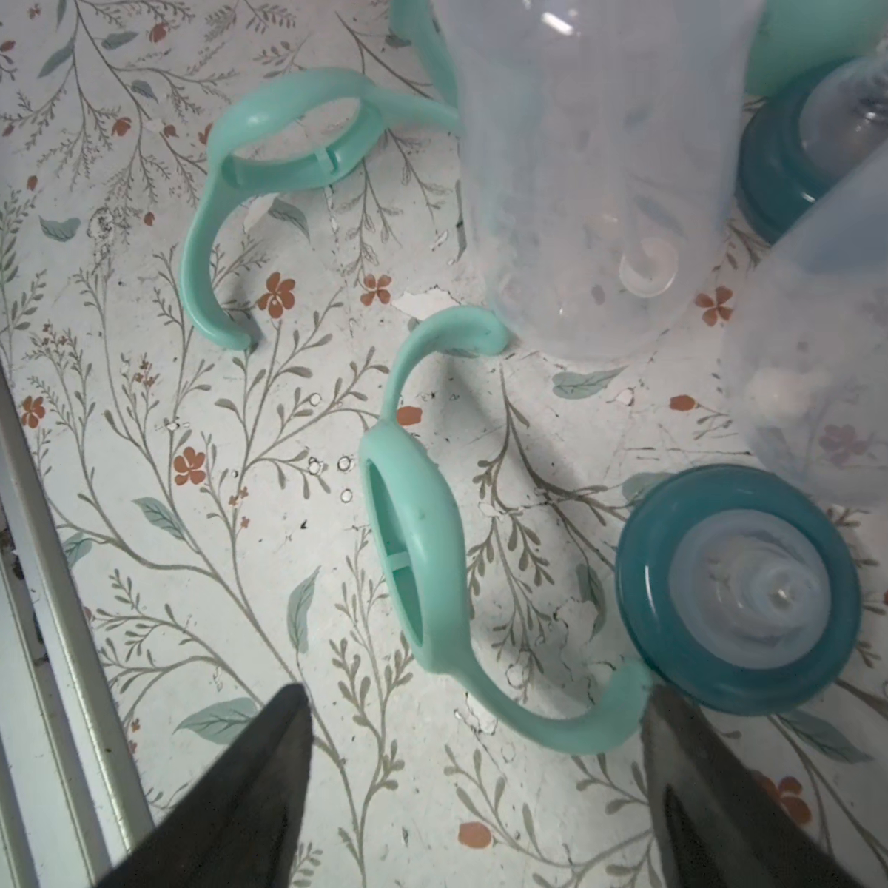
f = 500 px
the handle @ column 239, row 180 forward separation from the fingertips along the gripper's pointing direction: 0.151 meters
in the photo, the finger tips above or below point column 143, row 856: Above
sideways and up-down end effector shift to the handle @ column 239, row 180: Left 0.095 meters, up 0.084 meters
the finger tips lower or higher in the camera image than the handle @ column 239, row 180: Lower
